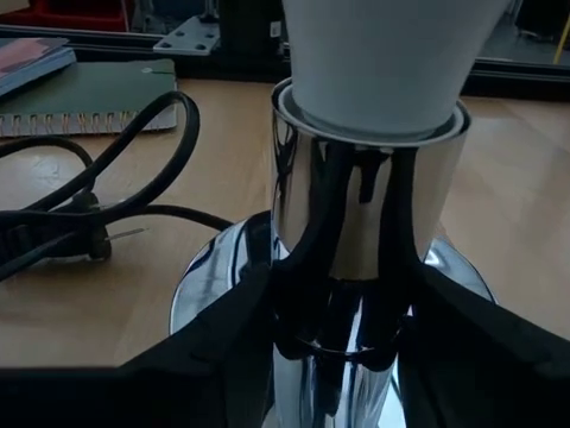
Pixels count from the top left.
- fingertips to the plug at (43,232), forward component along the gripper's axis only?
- 5.4 centimeters.
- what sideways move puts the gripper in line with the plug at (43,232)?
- 12.3 centimeters to the left.
